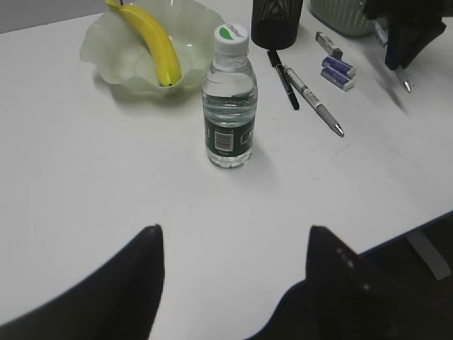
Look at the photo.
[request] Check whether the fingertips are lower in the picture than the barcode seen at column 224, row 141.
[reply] Yes.
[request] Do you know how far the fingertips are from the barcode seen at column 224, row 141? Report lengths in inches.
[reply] 10.6 inches.
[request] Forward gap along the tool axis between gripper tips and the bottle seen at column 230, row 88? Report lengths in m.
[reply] 0.237 metres.
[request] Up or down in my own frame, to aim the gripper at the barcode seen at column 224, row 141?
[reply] Down.
